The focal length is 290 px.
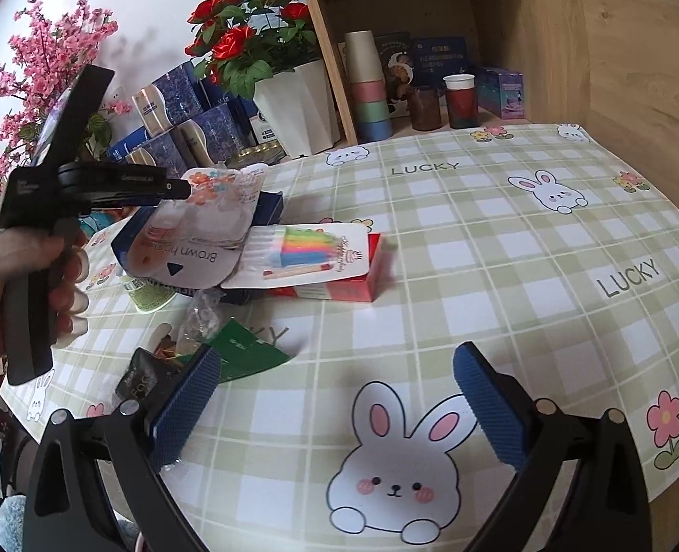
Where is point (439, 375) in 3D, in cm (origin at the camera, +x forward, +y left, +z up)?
(16.2, -6.1, -6.1)

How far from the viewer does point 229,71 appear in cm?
40.1

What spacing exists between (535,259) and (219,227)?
0.271m

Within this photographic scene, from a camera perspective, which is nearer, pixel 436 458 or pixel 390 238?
pixel 436 458

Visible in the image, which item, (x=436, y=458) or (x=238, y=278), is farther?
(x=238, y=278)

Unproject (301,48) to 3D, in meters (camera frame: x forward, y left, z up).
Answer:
(0.405, 0.069, 0.411)

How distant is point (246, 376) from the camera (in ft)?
0.635

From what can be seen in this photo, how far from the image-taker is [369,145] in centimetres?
45.5

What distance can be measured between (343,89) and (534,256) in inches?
16.48

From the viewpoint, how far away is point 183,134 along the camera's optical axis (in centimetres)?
68.3

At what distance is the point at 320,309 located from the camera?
22.5 cm

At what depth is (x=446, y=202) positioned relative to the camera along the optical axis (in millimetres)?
288

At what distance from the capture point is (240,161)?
2.288ft

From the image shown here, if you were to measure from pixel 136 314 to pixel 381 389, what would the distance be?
0.294 m

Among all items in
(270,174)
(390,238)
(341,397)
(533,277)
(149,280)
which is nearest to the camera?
(341,397)

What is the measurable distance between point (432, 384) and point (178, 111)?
0.866m

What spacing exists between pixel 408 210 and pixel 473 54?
70.1 centimetres

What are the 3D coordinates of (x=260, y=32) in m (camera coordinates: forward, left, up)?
(0.369, 0.141, 0.432)

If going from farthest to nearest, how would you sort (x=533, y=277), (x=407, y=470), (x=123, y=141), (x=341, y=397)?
(x=123, y=141) → (x=533, y=277) → (x=341, y=397) → (x=407, y=470)

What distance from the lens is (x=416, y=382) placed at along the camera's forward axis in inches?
6.43

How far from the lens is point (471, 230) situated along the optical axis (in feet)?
0.810

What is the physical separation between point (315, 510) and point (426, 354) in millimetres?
117

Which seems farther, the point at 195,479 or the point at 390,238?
the point at 390,238
